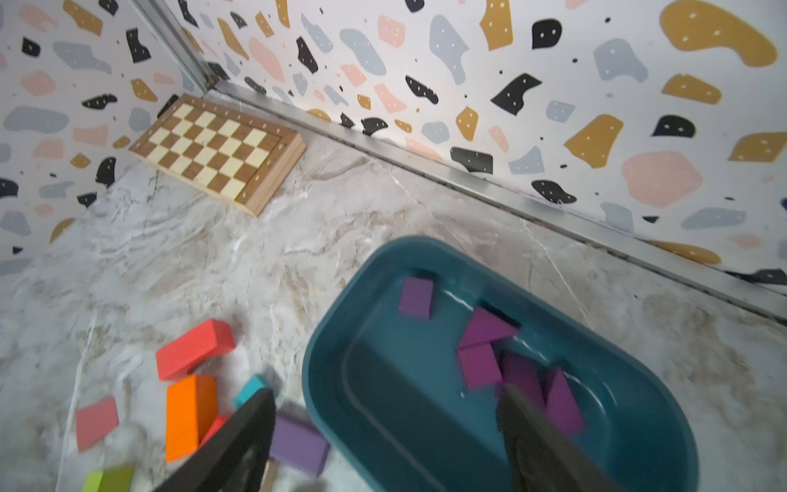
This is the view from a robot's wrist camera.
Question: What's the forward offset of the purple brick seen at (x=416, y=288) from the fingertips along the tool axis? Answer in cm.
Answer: Roughly 15.5 centimetres ahead of the tips.

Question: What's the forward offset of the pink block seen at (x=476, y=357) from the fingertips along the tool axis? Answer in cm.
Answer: Roughly 10.5 centimetres ahead of the tips.

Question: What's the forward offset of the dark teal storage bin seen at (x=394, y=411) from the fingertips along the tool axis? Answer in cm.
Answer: Roughly 9.6 centimetres ahead of the tips.

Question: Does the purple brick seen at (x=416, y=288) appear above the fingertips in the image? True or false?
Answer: True.

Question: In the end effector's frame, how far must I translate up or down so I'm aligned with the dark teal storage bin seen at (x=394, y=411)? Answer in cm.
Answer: Shift 14.8 centimetres down.

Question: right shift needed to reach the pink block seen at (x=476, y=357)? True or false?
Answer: True

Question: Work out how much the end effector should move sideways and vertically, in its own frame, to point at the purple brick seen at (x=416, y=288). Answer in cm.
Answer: It's 2.5 centimetres right and 6.4 centimetres down.

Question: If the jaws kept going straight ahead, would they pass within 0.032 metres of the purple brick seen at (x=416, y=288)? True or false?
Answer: False

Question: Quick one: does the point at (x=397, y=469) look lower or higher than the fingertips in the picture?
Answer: In the picture, the point at (x=397, y=469) appears lower than the fingertips.

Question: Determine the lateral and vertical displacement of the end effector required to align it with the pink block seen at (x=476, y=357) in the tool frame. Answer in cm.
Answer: The gripper should go 7.3 centimetres right and 9.4 centimetres down.

